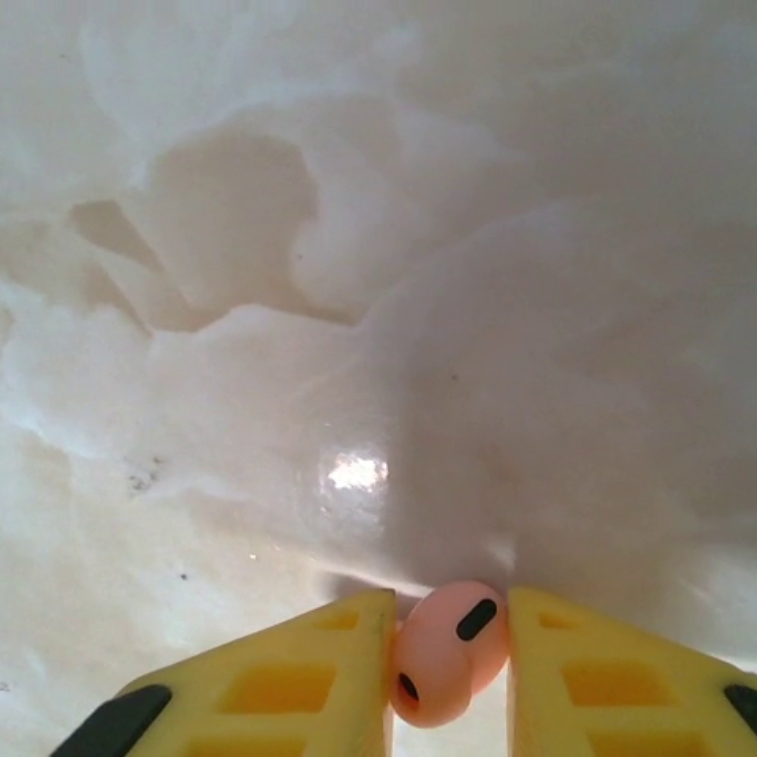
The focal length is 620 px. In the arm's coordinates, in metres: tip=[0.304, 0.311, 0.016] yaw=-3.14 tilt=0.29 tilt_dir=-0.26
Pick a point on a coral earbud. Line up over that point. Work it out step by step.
Coral earbud: pixel (451, 645)
Where the gripper would land: (450, 619)
Gap right in the image: about 0.003 m
Gap up in the image: about 0.003 m
Image right, in the arm's axes = (cos(yaw), sin(yaw)) = (cos(-3.14), sin(-3.14)) = (-1.000, -0.002)
Image up, in the arm's axes = (-sin(yaw), cos(yaw)) = (0.002, -1.000)
Move = gap right * image right + gap up * image up = 0.003 * (-1.000, -0.002) + 0.003 * (0.002, -1.000) = (-0.003, -0.003) m
Goal = tip + move = (0.304, 0.311) + (-0.003, -0.003) = (0.301, 0.308) m
Length of the move = sqrt((-0.003)^2 + (-0.003)^2) = 0.004 m
Already lined up (within 0.02 m)? 0.004 < 0.02, so yes
